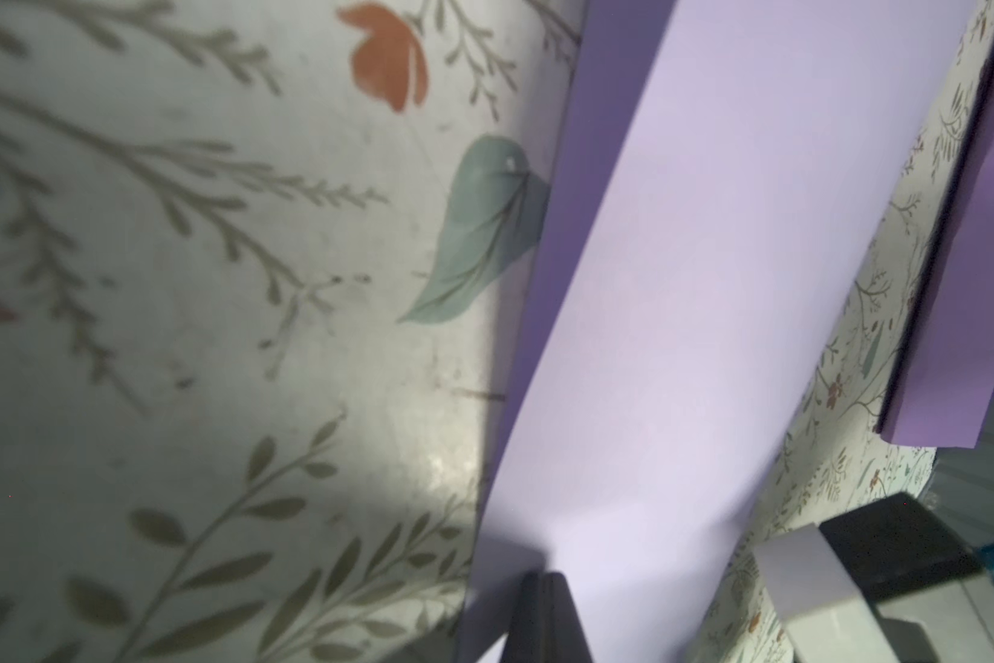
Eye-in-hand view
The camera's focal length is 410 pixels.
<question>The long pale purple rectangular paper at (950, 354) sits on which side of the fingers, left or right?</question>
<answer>right</answer>
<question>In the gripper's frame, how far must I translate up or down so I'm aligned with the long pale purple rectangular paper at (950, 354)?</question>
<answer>down by 2.5 cm</answer>
